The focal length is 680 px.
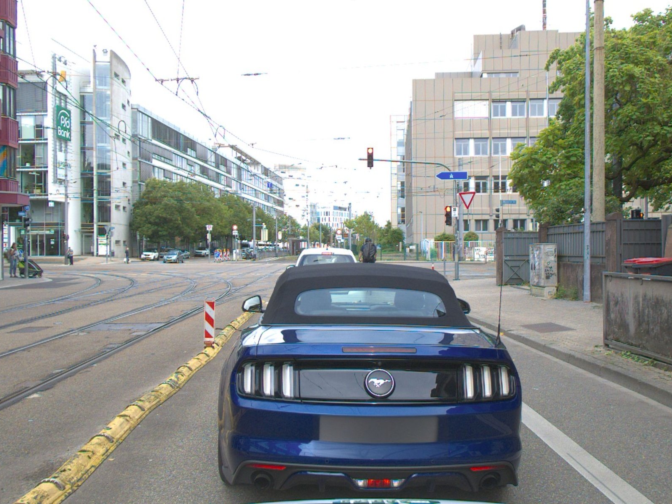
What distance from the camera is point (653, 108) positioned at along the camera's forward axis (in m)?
24.0

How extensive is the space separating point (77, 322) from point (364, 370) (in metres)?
11.9

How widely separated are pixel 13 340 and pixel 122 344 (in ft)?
6.98

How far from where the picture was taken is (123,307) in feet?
57.6

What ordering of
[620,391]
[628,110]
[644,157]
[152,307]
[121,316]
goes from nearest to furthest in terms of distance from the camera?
[620,391], [121,316], [152,307], [628,110], [644,157]

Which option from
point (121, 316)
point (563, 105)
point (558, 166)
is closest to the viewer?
point (121, 316)

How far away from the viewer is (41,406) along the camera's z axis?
6.61 meters

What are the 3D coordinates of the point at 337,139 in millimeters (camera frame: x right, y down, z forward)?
(78, -4344, 27335)

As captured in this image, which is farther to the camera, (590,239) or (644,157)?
(644,157)

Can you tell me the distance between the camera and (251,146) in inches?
1043

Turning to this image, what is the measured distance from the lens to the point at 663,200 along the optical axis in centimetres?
1613

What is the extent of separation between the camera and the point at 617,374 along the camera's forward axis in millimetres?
8122

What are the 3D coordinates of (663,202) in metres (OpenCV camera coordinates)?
(7.76, -1.12, 15.89)

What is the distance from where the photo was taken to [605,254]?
50.9 feet

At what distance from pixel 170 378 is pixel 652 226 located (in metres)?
11.3

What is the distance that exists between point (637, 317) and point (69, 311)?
13250 mm

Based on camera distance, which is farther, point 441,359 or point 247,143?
point 247,143

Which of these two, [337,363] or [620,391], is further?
[620,391]

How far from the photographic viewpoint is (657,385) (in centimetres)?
723

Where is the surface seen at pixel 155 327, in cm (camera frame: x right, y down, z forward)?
(-350, 139, 1321)

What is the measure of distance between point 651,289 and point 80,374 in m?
7.07

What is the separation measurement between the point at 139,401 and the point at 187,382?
910mm

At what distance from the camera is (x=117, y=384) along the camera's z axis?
7643 millimetres
